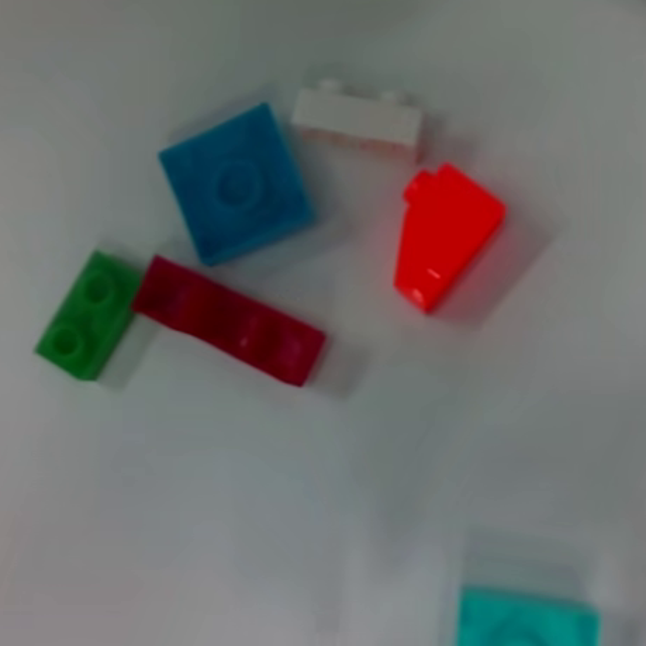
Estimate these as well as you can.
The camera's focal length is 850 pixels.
Width-wise, the dark red bar at (179, 297) comes in at 1.5 cm.
The real width of the blue square at (235, 180) is roughly 3.1 cm.
The picture puts the blue square at (235, 180) at a depth of 21.8 cm.
At its longest, the dark red bar at (179, 297) measures roughly 4.9 cm.
